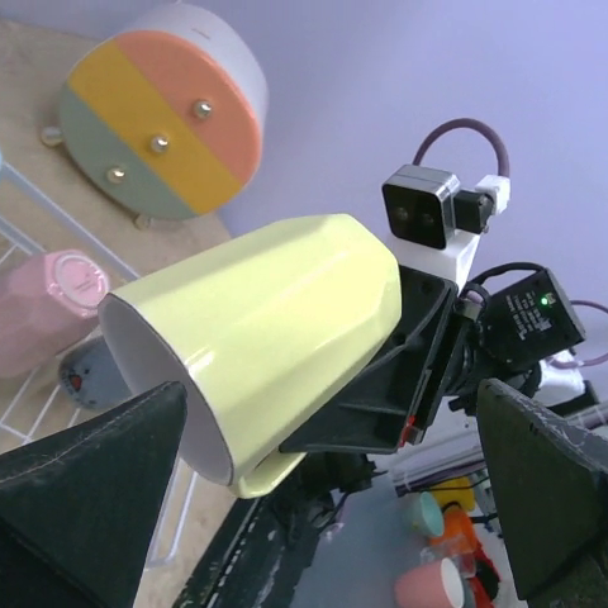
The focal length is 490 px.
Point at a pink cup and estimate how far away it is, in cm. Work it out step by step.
Pixel: (31, 310)
Edges: (4, 272), (53, 355)
Size in pixels = √((53 − 4)² + (355 − 272)²) = 96 px
Physical size ≈ 7.6 cm
Distance from the camera = focal length × physical size ÷ size in pixels = 490 × 7.6 ÷ 96 = 38.8 cm
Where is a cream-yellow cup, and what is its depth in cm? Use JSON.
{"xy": [265, 322], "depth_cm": 16.8}
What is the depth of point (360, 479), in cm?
71.3
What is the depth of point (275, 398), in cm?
16.9
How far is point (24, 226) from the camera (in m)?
0.55
